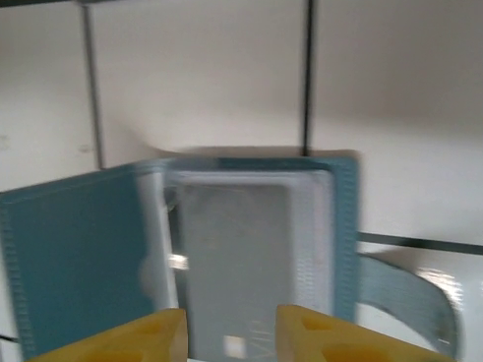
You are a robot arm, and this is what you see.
> If the strap at (409, 288) were nudged slightly to the left in the image, would the gap between it and the card at (232, 259) in the photo shrink?
yes
> Sweeping your eyes across from the right edge, would the strap at (409, 288) be seen after or before the midpoint?
before
